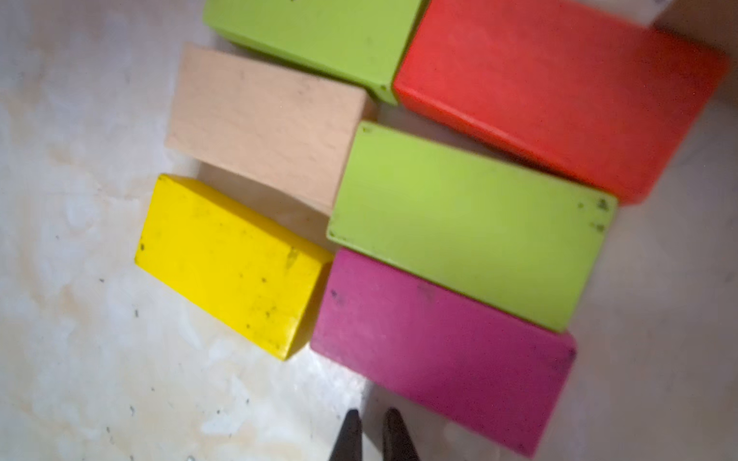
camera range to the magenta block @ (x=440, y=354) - 80 millimeters.
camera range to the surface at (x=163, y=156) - 119 millimeters.
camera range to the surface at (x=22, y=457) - 144 millimeters.
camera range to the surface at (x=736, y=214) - 75 millimeters.
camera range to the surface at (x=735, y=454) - 75 millimeters.
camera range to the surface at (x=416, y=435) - 95 millimeters.
